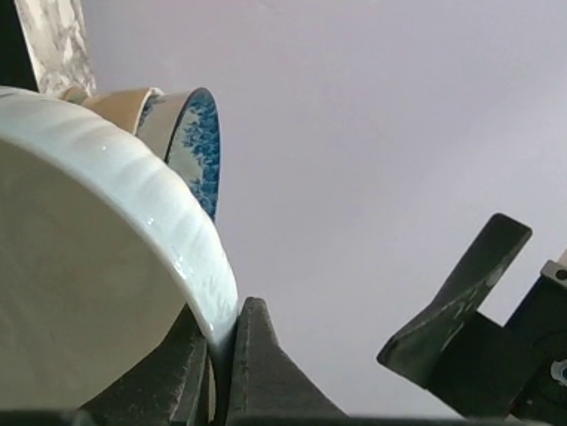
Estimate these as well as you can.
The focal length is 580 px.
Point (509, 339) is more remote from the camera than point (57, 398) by 0.15 meters.
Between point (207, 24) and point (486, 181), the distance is 0.38 meters.
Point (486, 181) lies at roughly 0.73 meters from the camera.
